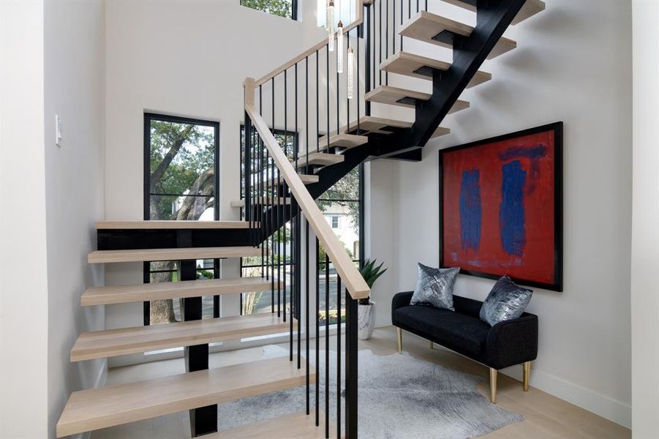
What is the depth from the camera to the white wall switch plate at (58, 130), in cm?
160.7
